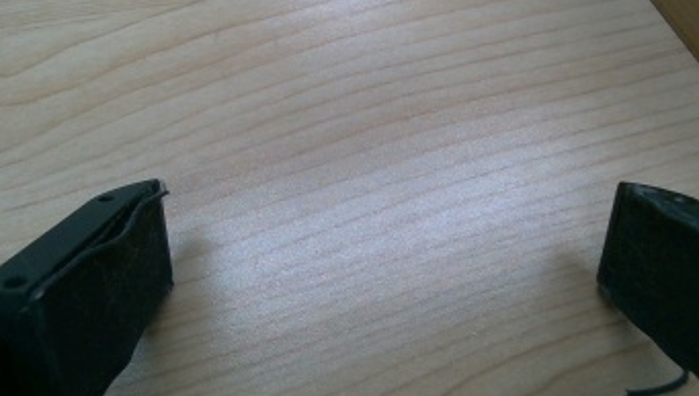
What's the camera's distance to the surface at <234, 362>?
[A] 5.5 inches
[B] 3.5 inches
B
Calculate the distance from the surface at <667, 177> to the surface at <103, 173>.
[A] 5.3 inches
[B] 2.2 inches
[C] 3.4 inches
A
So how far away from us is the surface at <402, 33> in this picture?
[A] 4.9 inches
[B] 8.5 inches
A
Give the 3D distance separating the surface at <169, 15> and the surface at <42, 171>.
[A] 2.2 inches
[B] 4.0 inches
A
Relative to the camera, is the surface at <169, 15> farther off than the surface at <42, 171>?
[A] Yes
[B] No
A
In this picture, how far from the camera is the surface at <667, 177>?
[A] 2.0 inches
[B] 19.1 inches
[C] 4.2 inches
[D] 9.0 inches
C
